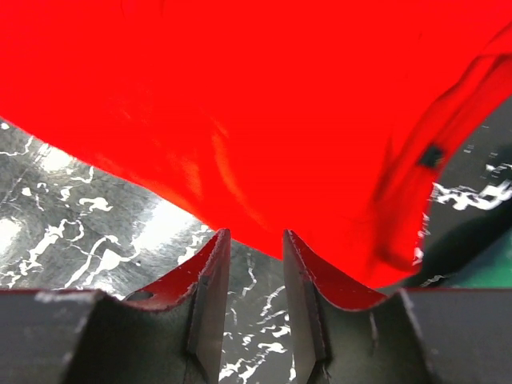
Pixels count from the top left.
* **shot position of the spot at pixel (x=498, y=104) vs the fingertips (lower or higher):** Higher
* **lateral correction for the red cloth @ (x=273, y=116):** Right
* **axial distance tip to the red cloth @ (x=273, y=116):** 3.8 inches
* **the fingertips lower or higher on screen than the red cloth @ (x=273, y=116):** Lower
